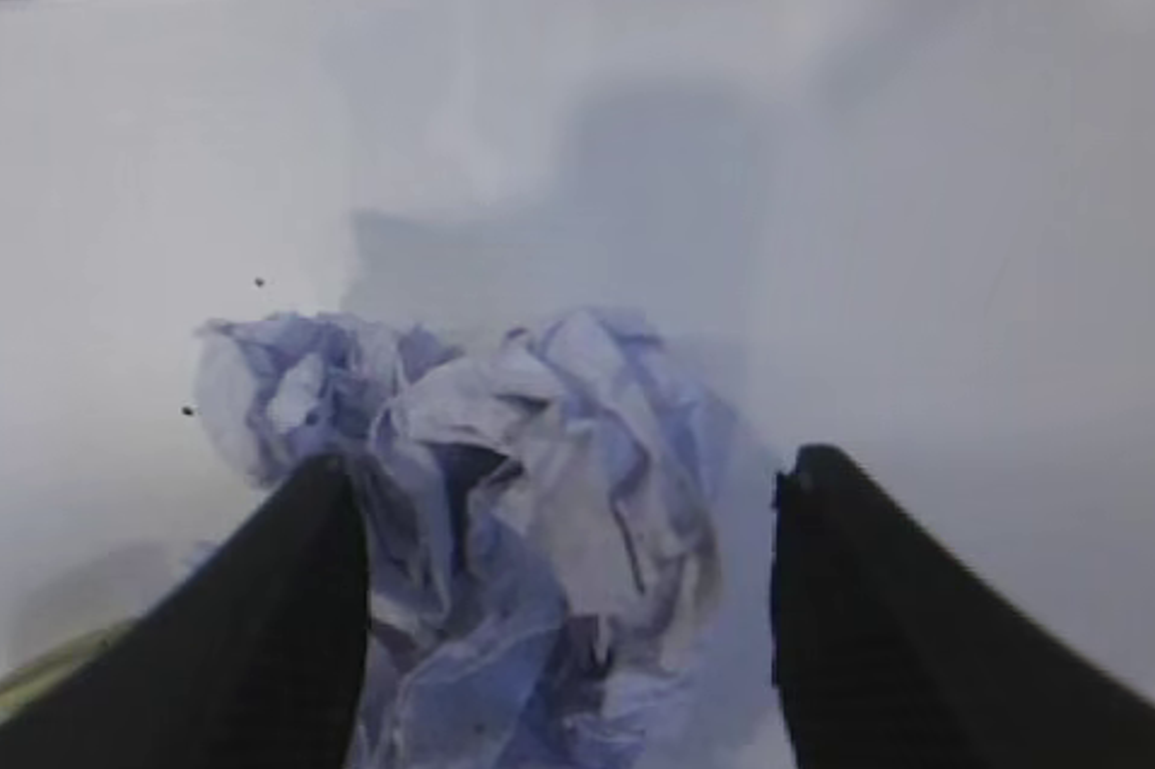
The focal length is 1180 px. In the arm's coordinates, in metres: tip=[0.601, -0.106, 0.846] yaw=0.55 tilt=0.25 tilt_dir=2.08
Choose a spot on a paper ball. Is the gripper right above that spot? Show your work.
Paper ball: at (497, 548)
Spot straight below the gripper: (564, 485)
Gap right in the picture: about -0.007 m
Gap up in the picture: about -0.013 m
Picture right, in the arm's axes = (cos(yaw), sin(yaw)) = (cos(0.55), sin(0.55)) = (0.853, 0.523)
Picture up, in the arm's axes = (-sin(yaw), cos(yaw)) = (-0.523, 0.853)
Move = gap right * picture right + gap up * picture up = -0.007 * (0.853, 0.523) + (-0.013) * (-0.523, 0.853) = (0.001, -0.015) m
Goal = tip + move = (0.601, -0.106) + (0.001, -0.015) = (0.602, -0.121) m
Length of the move = sqrt(0.001^2 + (-0.015)^2) = 0.015 m
Lined up (within 0.02 m)? 0.015 < 0.02, so yes
